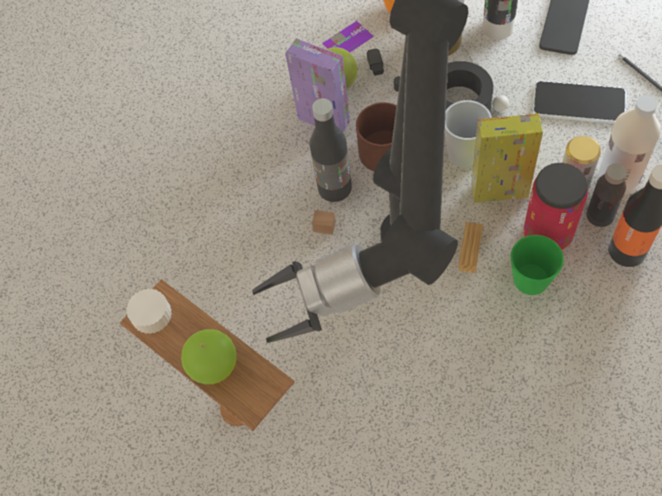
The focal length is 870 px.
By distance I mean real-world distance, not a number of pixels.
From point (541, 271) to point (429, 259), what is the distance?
0.44 m

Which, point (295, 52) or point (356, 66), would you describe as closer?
point (295, 52)

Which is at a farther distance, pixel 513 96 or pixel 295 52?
pixel 513 96

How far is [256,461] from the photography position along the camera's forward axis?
4.249ft

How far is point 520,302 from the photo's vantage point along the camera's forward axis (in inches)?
54.25

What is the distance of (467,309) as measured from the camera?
4.529 ft

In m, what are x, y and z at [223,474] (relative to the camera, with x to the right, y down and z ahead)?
(-0.160, 0.337, 1.291)

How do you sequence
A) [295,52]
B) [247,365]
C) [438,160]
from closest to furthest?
[438,160], [247,365], [295,52]

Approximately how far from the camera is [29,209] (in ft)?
5.06

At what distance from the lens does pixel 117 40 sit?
1715mm

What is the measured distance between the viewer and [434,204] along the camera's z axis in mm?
1033

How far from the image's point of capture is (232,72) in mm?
1651

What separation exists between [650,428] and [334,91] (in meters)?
0.72

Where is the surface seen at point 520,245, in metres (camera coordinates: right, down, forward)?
(0.297, -0.005, 1.353)

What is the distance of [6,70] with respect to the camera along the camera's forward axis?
170.2 cm

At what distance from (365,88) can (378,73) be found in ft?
0.12

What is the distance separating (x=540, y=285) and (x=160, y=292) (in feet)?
1.91
